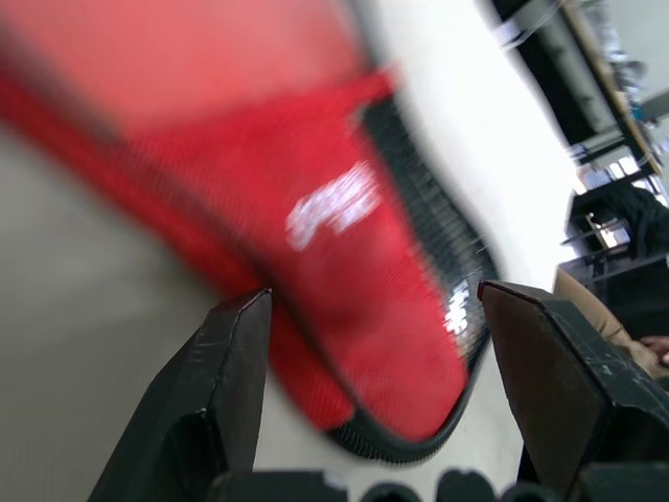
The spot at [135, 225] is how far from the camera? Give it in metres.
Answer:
0.101 meters
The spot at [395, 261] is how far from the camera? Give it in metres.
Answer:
0.152 meters
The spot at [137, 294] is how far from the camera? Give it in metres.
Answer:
0.096 meters
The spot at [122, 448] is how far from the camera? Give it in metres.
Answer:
0.056 meters
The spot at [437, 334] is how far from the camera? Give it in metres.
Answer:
0.159 meters
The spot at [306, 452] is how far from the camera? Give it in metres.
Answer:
0.116 meters
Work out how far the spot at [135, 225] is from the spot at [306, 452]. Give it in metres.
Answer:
0.077 meters
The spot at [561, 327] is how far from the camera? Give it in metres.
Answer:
0.074 meters
